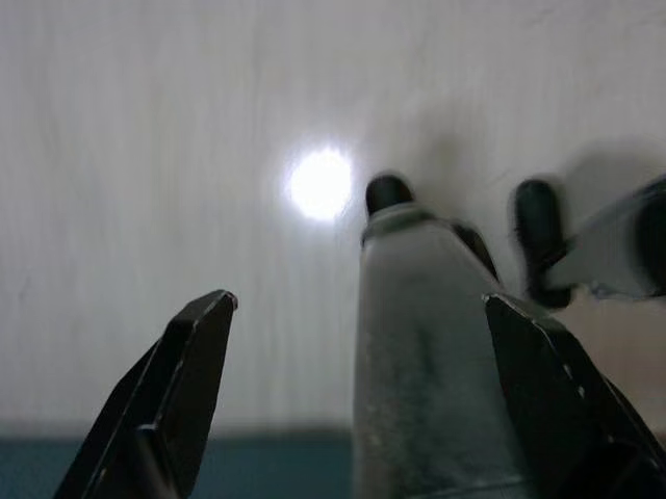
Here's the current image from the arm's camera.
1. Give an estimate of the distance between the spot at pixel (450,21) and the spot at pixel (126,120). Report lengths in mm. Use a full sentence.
Measured point to point, the spot at pixel (450,21) and the spot at pixel (126,120) are 468 mm apart.
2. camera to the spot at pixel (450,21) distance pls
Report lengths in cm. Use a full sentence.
Relative to the camera, the spot at pixel (450,21) sits at a depth of 55.1 cm.
